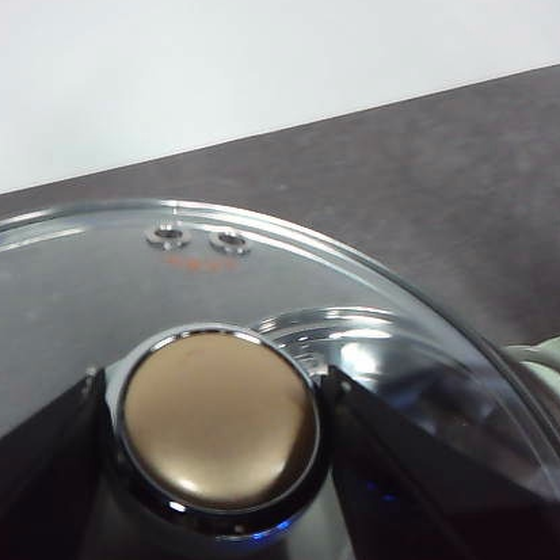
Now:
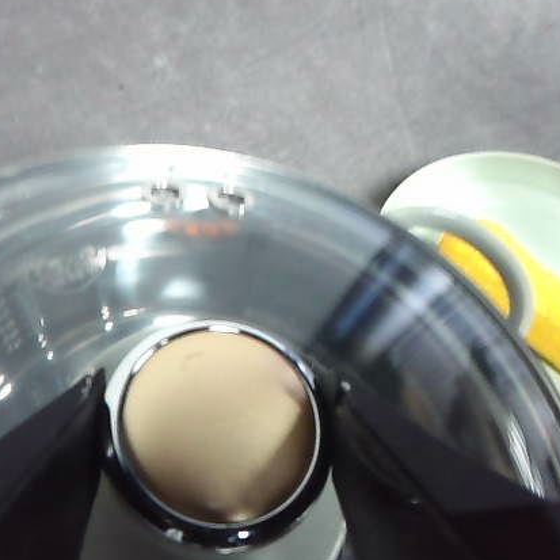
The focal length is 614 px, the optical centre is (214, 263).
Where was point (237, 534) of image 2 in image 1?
moved
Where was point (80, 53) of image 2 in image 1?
hidden
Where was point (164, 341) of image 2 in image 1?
moved
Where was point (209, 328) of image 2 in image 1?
moved
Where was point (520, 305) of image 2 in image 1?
out of view
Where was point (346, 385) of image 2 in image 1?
on the gripper
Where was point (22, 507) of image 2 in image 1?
on the gripper
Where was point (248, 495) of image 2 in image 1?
moved
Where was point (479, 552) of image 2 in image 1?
on the gripper
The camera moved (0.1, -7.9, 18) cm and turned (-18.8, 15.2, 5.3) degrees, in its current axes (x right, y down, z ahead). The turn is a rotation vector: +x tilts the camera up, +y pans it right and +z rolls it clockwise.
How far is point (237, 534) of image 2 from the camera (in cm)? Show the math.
Match in image 1: it moved, so can't triangulate
Estimated depth ~ 10.3 cm
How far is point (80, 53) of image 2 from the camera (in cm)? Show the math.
Match in image 1: hidden, so can't triangulate
Estimated depth ~ 44.4 cm
